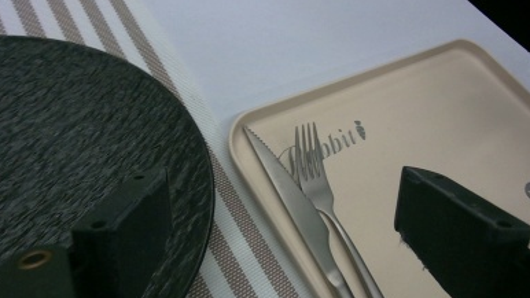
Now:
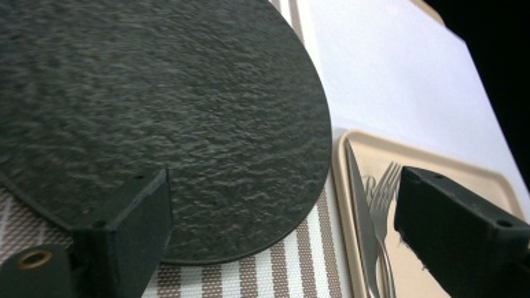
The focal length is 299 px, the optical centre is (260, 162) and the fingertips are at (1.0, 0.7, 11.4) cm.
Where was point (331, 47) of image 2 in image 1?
[189, 30]
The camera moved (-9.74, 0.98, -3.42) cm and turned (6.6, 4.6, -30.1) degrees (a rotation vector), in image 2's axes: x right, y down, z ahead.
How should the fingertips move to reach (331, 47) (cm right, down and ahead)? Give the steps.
Same point in image 1: (189, 30)
Lens distortion: small
Without the rotation = (189, 30) rotated by (-6.6, -4.6, 30.1) degrees = (233, 44)
Disparity in x = 233 − 331 = -98 px
Pixels from centre = 233 − 260 = -27 px
Depth = (focal length × move right − pixels from centre × move ahead) / disparity = (299 × (-9.74) − (-27) × (-3.42)) / (-98) = (-2912.26 − 92.34) / (-98) = -3004.6 / (-98) = 30.7 cm
Right of the camera = (x − centre x) × depth / focal length = (331 − 260) × 30.7 / 299 = 7.3 cm
Down from the camera = (y − centre y) × depth / focal length = (47 − 162) × 30.7 / 299 = -11.8 cm
From the fingertips = (right, down, depth) − fingertips = (7.3, -11.8, 30.7) − (1.0, 0.7, 11.4) = (6.3, -12.5, 19.3) cm
Is that point where the fingertips would close? no
